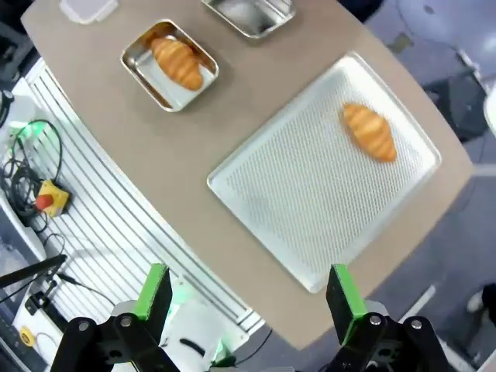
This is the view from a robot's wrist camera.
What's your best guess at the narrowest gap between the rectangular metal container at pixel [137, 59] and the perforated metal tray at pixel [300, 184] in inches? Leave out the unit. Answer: 5
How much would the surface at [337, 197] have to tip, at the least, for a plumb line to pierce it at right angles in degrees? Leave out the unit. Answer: 0
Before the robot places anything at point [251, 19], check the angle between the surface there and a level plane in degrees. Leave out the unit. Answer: 3
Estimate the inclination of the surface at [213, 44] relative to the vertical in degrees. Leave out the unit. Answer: 90
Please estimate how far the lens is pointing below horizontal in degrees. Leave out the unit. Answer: 89
